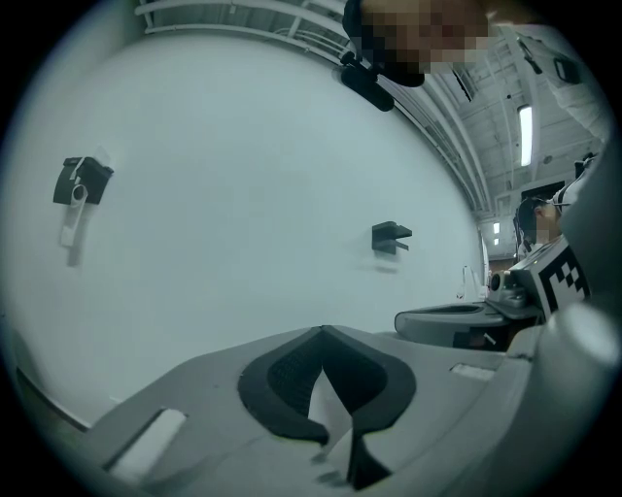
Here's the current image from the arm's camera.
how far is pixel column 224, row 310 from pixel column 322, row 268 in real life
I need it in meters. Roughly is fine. 0.29
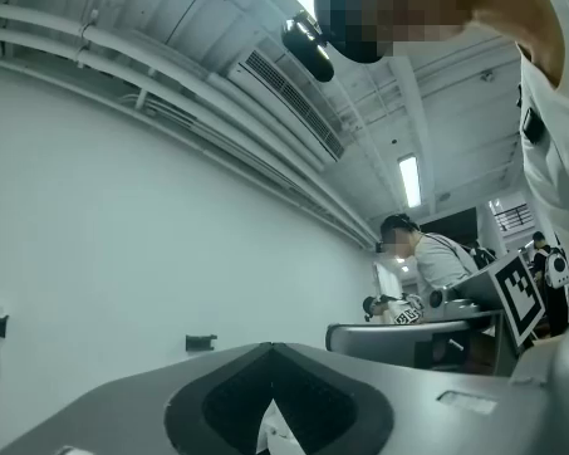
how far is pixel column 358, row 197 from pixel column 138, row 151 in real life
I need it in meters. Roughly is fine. 2.74
